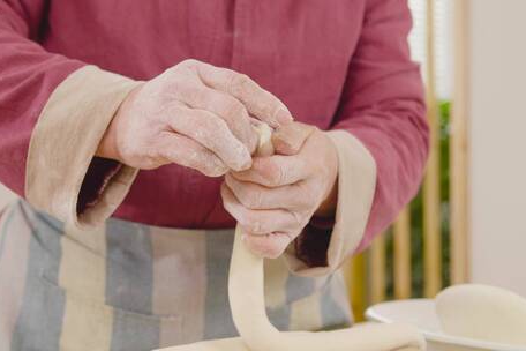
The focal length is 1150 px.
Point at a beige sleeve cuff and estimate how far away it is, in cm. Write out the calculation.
Location: (76, 147)
Endpoints: (62, 219), (91, 66)
Size in pixels = √((91 - 62)² + (219 - 66)²) = 156 px
True size ≈ 12.0 cm
Distance = focal length × true size / size in pixels = 1150 × 12.0 / 156 = 88.5 cm
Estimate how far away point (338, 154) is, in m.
0.970
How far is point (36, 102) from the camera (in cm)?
89.6
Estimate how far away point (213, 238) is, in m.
1.094
